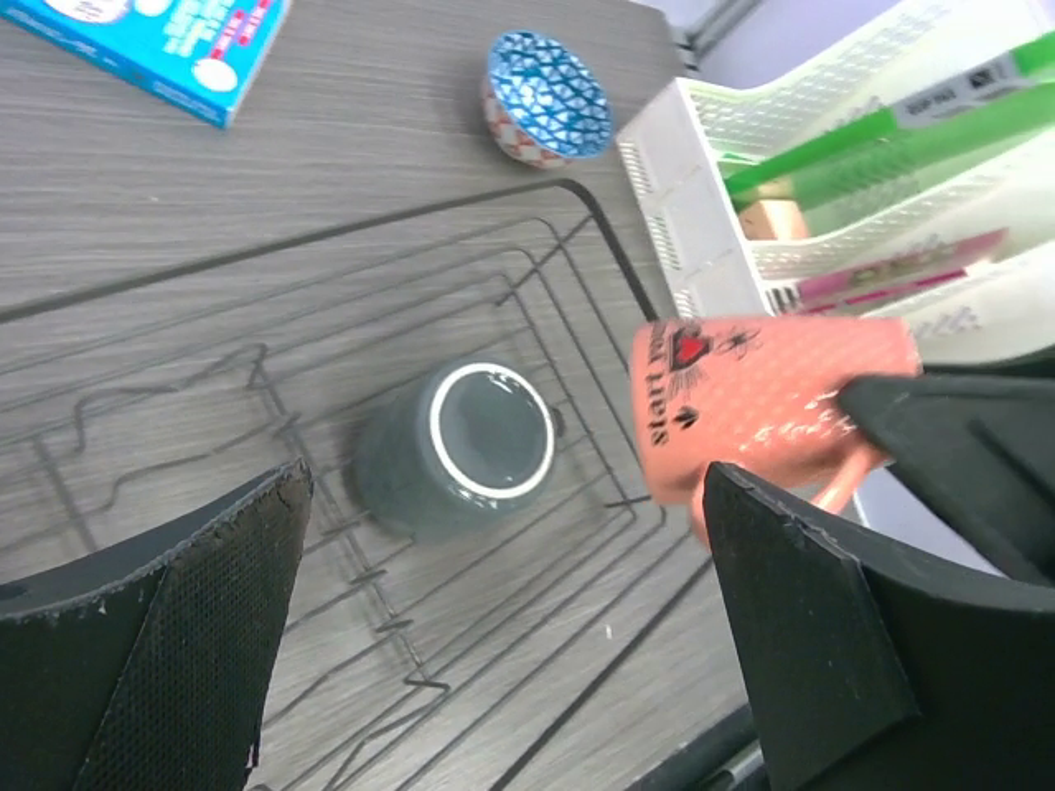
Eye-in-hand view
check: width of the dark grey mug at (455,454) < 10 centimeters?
yes

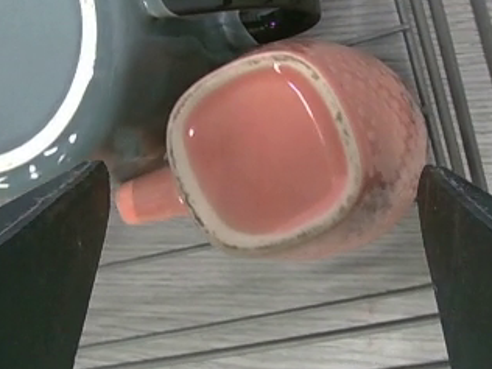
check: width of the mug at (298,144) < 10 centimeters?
yes

